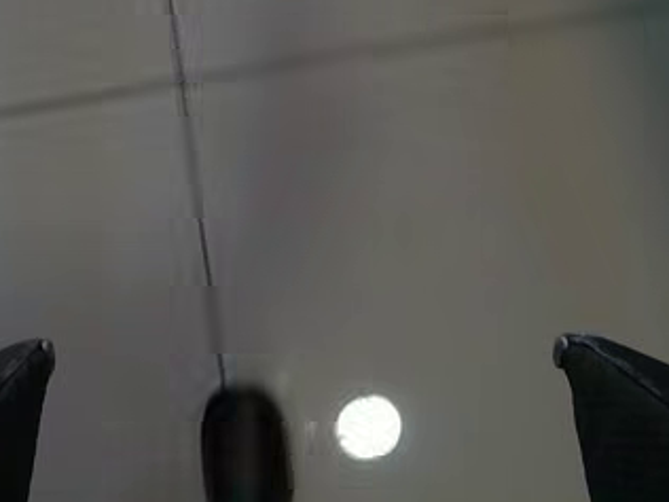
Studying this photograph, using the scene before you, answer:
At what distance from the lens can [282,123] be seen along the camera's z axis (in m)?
0.675

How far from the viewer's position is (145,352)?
26.17 inches

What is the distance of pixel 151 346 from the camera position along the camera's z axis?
0.665 metres

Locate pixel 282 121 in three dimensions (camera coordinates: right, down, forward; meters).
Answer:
(-0.042, -0.102, 0.675)

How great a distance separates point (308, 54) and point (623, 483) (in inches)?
23.95

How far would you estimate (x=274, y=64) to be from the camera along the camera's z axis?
0.678 metres

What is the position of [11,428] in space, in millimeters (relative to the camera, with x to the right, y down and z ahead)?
(-37, 20, 94)

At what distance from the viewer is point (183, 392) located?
2.177 ft

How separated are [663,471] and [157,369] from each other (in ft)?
1.971

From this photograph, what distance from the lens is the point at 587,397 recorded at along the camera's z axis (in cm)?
11.2

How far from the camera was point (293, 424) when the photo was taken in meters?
0.670

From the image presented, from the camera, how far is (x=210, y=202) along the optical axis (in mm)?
671

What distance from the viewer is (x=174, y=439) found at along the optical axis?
663 millimetres

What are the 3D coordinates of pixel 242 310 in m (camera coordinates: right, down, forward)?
(-0.073, 0.046, 0.667)

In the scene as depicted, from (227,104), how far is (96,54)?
4.57 inches
